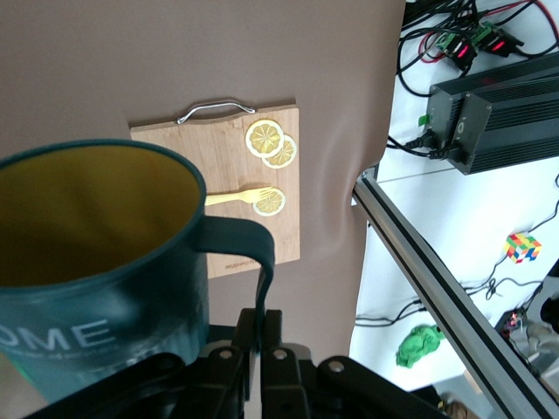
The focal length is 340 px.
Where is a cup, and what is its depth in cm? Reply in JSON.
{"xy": [107, 235], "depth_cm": 16.3}
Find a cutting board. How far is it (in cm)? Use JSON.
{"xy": [212, 143], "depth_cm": 49.4}
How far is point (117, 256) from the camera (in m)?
0.171
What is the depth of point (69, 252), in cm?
15.7
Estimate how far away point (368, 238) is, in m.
0.754
